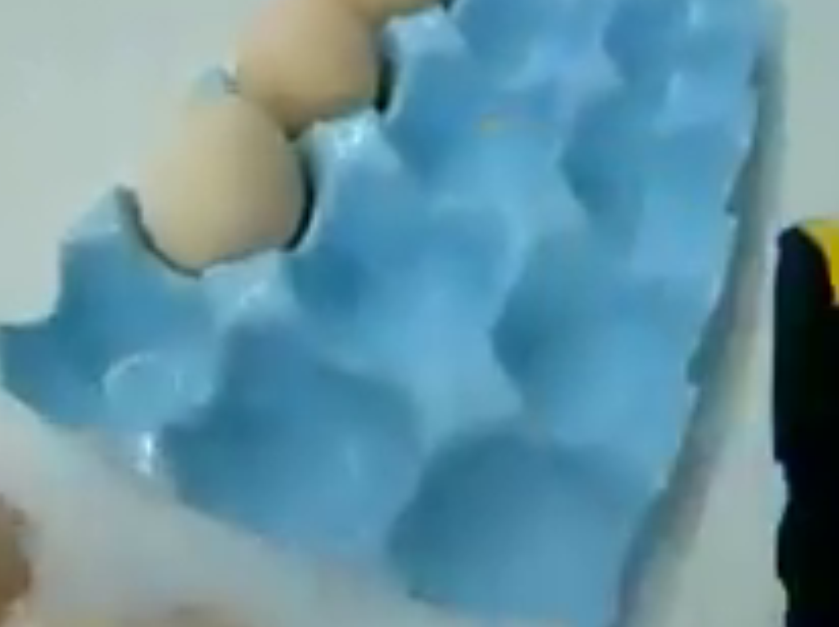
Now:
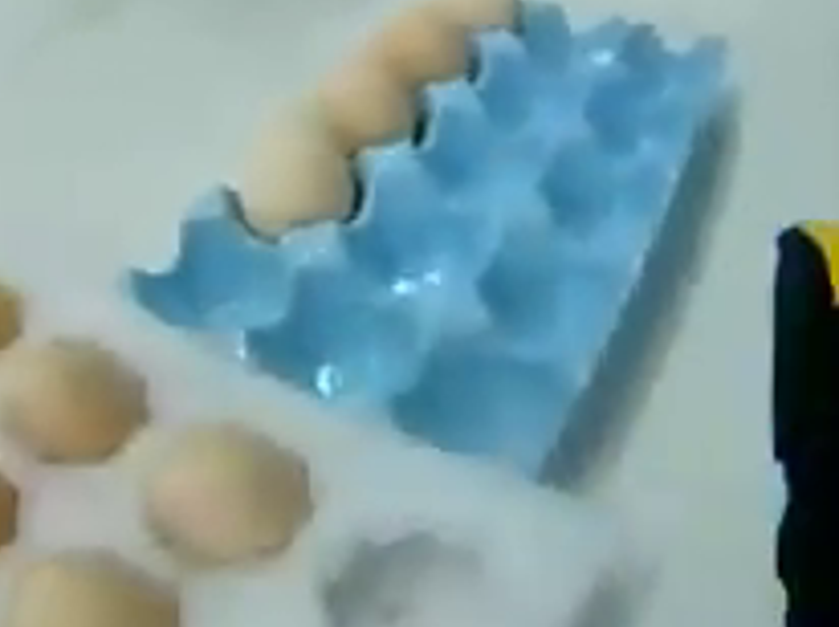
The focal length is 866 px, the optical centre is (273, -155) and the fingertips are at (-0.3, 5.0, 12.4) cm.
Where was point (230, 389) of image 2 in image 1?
[143, 539]
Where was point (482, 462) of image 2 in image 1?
out of view
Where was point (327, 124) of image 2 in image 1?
[261, 91]
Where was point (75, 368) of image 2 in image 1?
out of view
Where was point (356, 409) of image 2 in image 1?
[335, 559]
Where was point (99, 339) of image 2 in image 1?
out of view
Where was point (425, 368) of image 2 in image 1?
[428, 473]
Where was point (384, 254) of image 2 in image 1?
[353, 284]
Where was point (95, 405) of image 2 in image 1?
out of view
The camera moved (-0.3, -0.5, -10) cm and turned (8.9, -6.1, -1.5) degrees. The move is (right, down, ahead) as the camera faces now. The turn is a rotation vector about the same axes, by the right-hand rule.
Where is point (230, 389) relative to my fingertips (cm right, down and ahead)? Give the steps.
Same point in image 1: (143, 539)
Lens distortion: too large to triangulate
Depth ≈ 20.2 cm
Right of the camera ≈ -1.2 cm
Down from the camera ≈ 14.8 cm
From the fingertips = (right, down, depth) − fingertips = (-1.2, 14.8, 20.2) − (-0.3, 5.0, 12.4) = (-0.9, 9.8, 7.8) cm
Between the fingers? no
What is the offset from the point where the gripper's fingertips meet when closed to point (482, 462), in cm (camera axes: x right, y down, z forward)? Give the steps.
Same point in image 1: out of view, so can't triangulate
Depth ≈ 17.4 cm
Right of the camera ≈ 5.3 cm
Down from the camera ≈ 15.6 cm
From the fingertips = (right, down, depth) − fingertips = (5.3, 15.6, 17.4) − (-0.3, 5.0, 12.4) = (5.6, 10.6, 5.0) cm
Between the fingers? no
